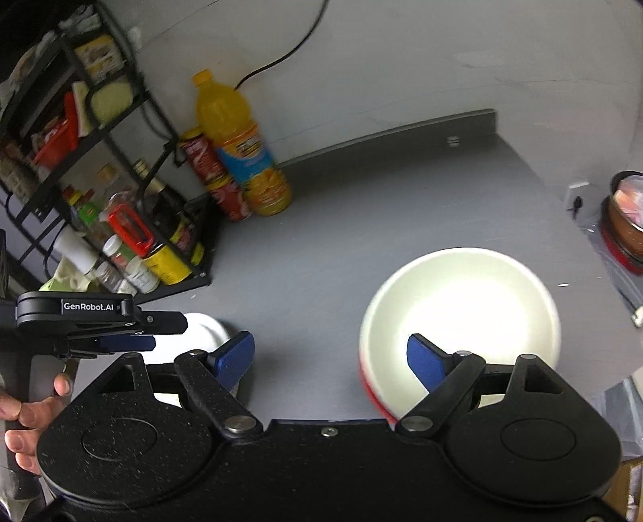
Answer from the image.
1. Could you tell me how far apart the orange juice bottle at (x=241, y=153) and the cream bowl at (x=462, y=313) really are?
approximately 37.2 centimeters
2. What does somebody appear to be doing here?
Someone seems to be using a hand-held gripper to handle dishes on a kitchen counter.
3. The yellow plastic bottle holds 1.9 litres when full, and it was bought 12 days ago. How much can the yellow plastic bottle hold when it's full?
The yellow plastic bottle holds 1.9 litres when full.
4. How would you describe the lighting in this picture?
Soft and somewhat dim
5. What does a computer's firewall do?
A firewall monitors network traffic and blocks connections that its rules don't allow.
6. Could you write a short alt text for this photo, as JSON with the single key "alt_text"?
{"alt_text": "A black gripper with blue pads held over a grey kitchen counter, with a spice rack in the corner"}
